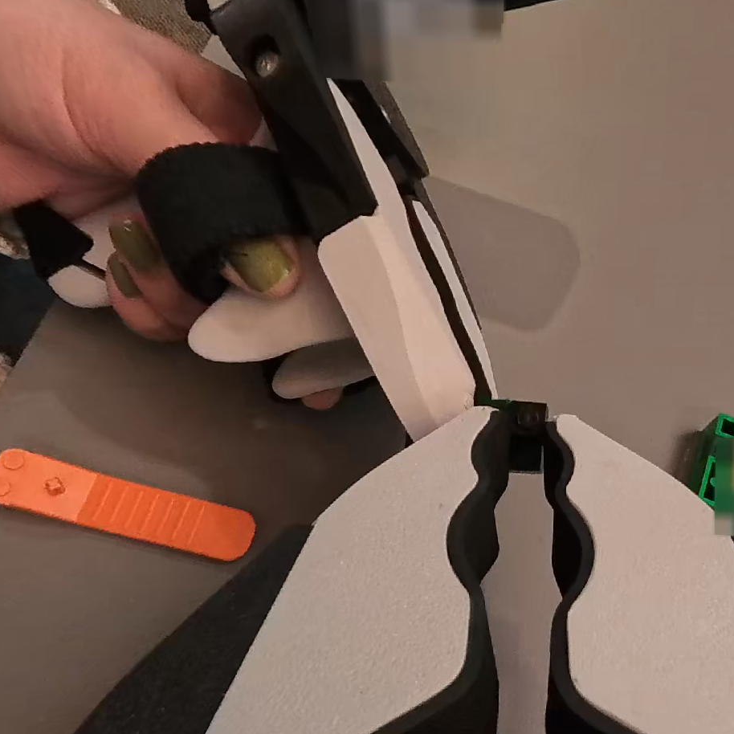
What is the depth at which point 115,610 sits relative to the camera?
0.198m

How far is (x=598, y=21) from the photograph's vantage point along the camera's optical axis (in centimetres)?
29.5

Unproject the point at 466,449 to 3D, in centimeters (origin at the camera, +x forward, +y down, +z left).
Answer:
(11.0, 1.5, -1.8)

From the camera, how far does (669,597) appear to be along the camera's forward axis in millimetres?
73

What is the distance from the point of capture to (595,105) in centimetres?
27.4

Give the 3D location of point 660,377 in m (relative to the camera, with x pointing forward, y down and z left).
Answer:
(0.216, 0.003, -0.105)

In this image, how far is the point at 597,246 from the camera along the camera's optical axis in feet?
0.797

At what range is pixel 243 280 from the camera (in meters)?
0.157

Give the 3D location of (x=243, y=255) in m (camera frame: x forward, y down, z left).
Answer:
(0.156, -0.022, 0.023)

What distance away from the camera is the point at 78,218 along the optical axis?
8.67 inches

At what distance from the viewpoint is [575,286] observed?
236 millimetres

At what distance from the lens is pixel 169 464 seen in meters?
0.218
